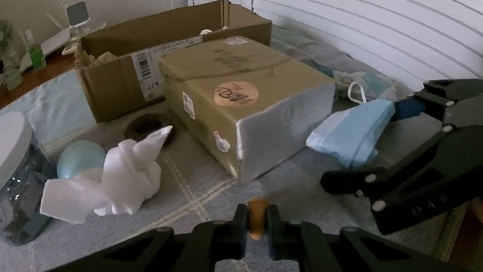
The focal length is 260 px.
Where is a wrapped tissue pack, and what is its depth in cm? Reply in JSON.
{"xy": [247, 101], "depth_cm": 15.9}
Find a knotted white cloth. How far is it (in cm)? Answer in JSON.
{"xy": [124, 180], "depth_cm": 14.9}
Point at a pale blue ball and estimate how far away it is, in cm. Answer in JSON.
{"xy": [79, 158], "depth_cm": 14.9}
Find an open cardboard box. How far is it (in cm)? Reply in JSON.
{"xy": [115, 85], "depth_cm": 22.0}
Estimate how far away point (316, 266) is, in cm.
6.6
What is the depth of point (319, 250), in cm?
7.7
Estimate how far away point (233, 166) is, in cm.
17.7
